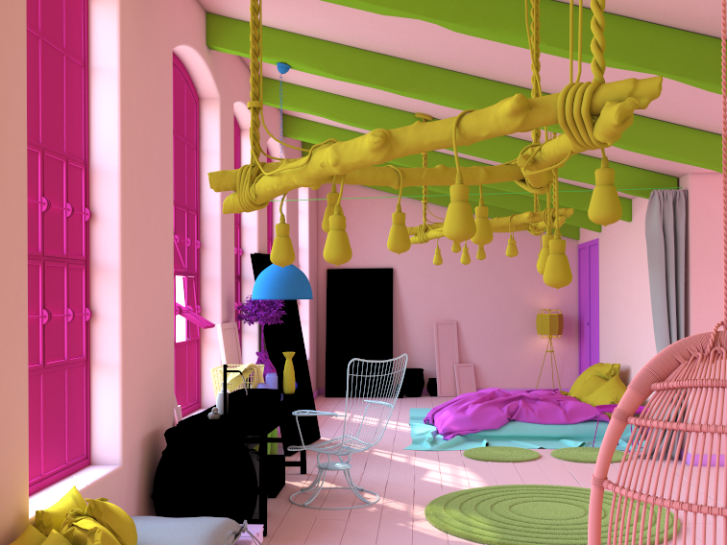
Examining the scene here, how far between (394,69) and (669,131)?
7.53ft

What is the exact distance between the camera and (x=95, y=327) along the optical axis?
16.8 feet

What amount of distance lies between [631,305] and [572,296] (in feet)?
11.9

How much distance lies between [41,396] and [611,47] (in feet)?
12.3

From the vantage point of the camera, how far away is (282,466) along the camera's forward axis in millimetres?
7585

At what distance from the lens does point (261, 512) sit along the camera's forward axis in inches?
238

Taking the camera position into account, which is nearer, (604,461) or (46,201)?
(604,461)

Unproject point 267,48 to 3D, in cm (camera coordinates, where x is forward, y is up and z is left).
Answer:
(719, 188, 81)

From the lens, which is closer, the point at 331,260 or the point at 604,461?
the point at 604,461

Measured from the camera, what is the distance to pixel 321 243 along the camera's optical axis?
48.8 ft

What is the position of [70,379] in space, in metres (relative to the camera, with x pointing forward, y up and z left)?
(4.87, -0.62, 1.69)

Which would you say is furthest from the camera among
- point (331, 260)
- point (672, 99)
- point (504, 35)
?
point (672, 99)

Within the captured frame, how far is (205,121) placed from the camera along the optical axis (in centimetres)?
775

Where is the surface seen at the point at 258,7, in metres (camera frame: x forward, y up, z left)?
(3.60, 1.11, 0.44)

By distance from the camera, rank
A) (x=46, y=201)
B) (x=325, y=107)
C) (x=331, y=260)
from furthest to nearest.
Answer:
(x=325, y=107) > (x=46, y=201) > (x=331, y=260)

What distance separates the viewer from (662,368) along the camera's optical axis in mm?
2561

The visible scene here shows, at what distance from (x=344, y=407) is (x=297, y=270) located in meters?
6.35

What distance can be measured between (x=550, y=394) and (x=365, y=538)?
581 cm

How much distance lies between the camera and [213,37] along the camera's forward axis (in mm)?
7226

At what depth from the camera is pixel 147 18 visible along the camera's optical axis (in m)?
5.66

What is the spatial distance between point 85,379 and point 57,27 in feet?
6.67

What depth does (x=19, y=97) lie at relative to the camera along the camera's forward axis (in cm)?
383

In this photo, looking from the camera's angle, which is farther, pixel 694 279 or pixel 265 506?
pixel 694 279
